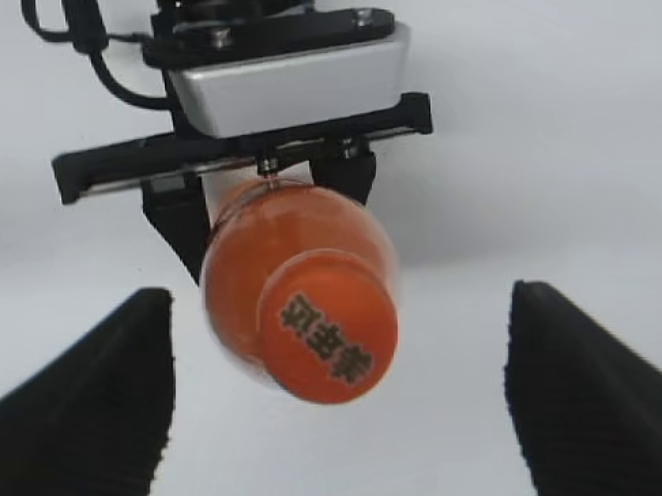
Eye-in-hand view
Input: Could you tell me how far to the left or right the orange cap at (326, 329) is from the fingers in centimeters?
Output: Left: 0.4 cm.
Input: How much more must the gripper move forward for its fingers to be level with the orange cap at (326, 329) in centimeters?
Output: Approximately 2.1 cm.
